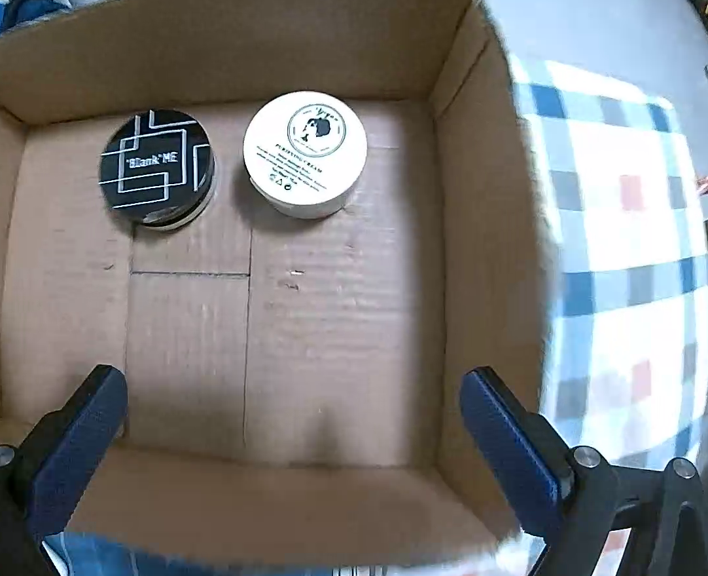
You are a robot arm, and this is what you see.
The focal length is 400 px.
* **the surface at (49, 367) camera depth:** 212 mm
* **depth of the surface at (470, 311):** 202 mm
* **the surface at (85, 30) depth from viewpoint:** 142 mm
* **closest between the surface at (320, 397) and the surface at (521, 288):** the surface at (521, 288)
* **the surface at (401, 393) z distance from camera:** 232 mm
